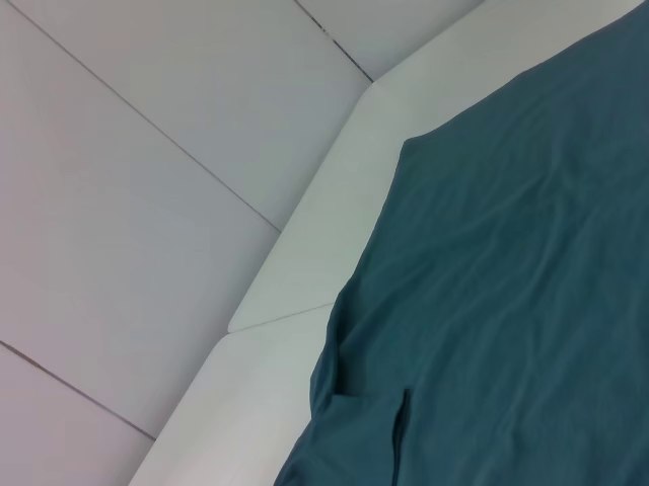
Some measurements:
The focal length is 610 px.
Camera distance of the shirt at (506, 305)?
approximately 44.9 cm
How much farther into the scene does point (91, 66) lie than point (453, 258)?
approximately 37.4 cm
How much extra depth does point (273, 237) have over point (511, 64)?
approximately 31.4 cm
Need depth of point (616, 165) from the camera.
approximately 45.9 cm
point (376, 104) further than 80 cm from cam
yes
Checking: how far is the shirt at (506, 305) from point (91, 66)?
approximately 74.2 cm
